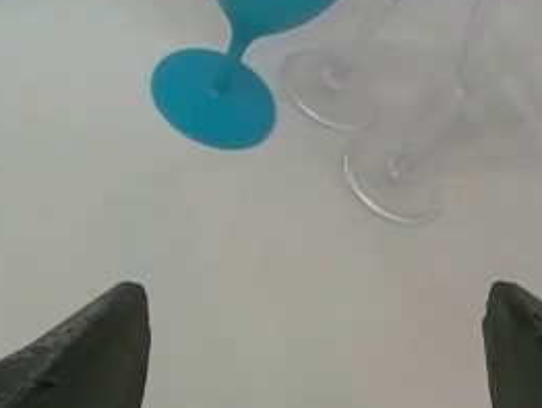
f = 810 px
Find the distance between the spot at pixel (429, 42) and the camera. 61.3 centimeters
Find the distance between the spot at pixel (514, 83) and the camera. 62.6 centimeters
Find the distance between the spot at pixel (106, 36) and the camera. 47.8 centimeters
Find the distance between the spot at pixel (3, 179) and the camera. 39.0 centimeters
